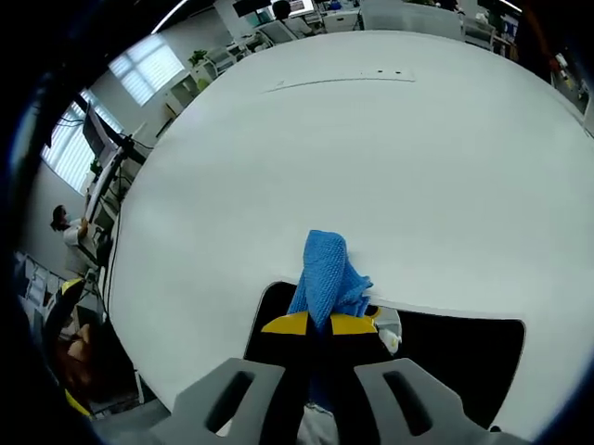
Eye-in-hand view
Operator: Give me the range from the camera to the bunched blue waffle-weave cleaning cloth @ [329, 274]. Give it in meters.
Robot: about 0.105 m
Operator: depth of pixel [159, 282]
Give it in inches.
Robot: about 8.0 in
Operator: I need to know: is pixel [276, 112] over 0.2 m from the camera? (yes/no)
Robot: yes
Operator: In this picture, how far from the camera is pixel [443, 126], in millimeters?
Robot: about 177 mm
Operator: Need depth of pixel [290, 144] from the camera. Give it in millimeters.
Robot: about 229 mm
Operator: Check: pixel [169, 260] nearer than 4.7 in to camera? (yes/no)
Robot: no
